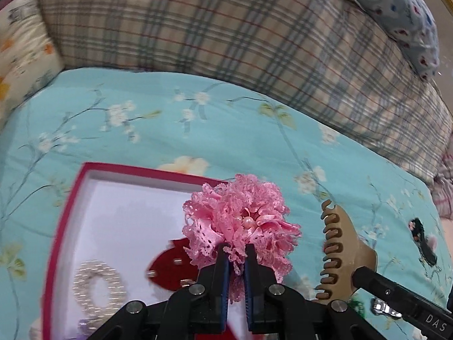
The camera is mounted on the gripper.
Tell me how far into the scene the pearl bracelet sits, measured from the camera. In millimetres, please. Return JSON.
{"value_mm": 156}
